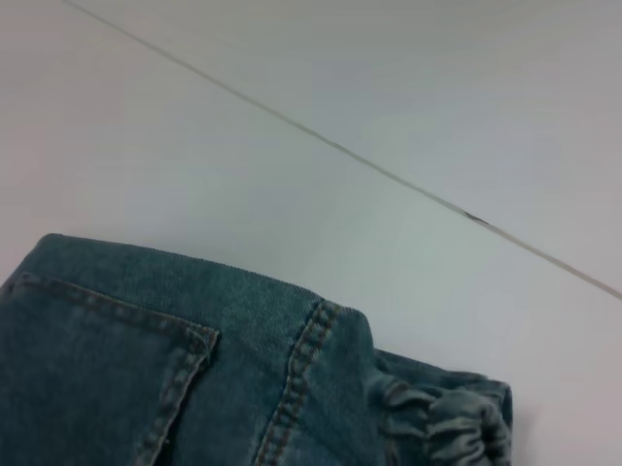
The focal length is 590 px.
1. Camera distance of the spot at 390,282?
13.3 in
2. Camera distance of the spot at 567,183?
16.4 in
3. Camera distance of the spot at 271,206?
14.8 in
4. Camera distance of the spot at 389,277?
13.4 in
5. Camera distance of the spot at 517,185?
16.1 in
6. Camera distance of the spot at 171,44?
20.0 in
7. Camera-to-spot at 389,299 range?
12.9 in
